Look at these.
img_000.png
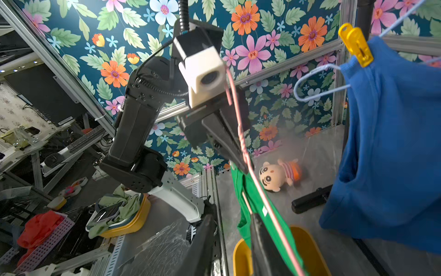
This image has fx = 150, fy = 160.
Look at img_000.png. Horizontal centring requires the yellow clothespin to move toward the left.
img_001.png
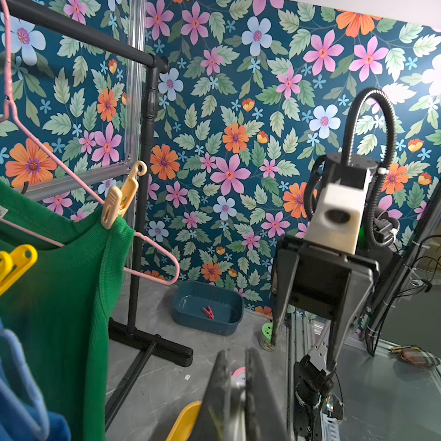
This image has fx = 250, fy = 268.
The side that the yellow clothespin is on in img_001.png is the left.
